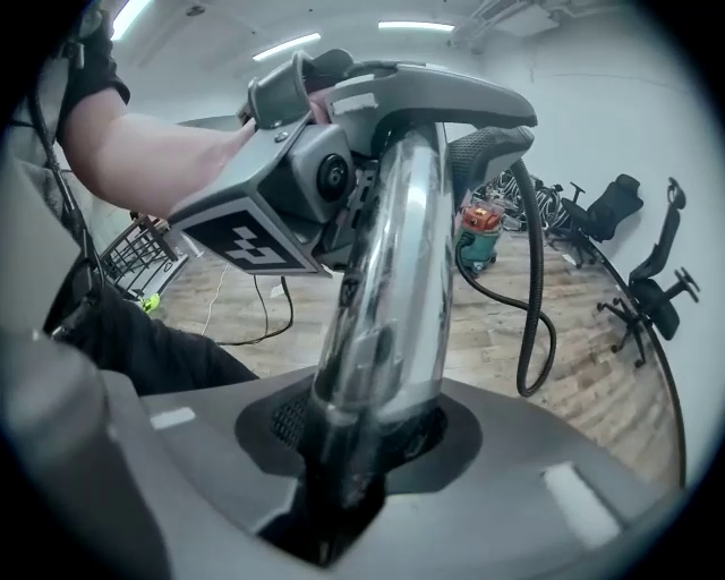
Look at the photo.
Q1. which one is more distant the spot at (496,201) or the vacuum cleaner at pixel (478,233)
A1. the spot at (496,201)

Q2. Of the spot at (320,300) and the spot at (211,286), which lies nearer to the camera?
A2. the spot at (320,300)

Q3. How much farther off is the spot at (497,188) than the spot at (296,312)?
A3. 0.98 m

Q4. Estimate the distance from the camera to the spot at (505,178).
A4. 1.90 m

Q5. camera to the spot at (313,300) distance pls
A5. 1.14 m

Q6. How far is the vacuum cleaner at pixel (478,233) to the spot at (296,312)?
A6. 1.27 m

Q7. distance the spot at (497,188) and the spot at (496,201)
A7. 0.41 m

